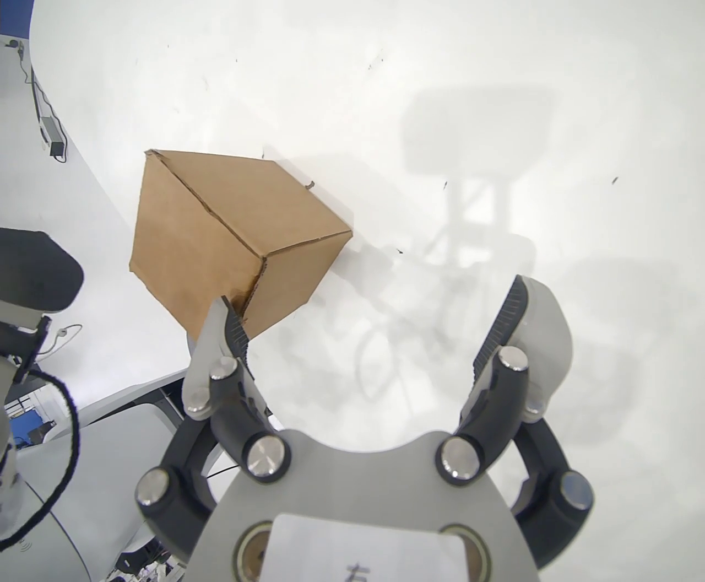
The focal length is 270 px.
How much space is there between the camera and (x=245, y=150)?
185 mm

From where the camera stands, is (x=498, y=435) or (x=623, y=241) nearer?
(x=498, y=435)

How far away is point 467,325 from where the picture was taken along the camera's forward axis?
16.0cm

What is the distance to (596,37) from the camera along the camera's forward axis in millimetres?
101

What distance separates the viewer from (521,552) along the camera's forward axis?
4.3 cm

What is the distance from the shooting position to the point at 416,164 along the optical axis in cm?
14.4

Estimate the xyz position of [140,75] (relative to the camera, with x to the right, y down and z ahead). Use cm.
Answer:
(-19.4, -17.3, 20.3)

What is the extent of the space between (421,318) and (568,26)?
158mm

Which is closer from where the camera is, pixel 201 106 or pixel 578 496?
pixel 578 496

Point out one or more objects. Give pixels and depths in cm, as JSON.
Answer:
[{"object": "carton", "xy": [231, 231], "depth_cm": 10.3}]

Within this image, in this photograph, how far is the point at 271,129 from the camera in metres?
0.17

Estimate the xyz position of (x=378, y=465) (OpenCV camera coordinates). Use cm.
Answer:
(0.3, 4.0, 5.4)

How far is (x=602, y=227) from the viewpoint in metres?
0.12

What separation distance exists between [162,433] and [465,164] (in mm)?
594

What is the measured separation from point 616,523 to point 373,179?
0.28 m

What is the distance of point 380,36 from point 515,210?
0.12 m

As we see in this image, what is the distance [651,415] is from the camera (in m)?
0.13

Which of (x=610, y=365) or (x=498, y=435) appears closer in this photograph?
(x=498, y=435)
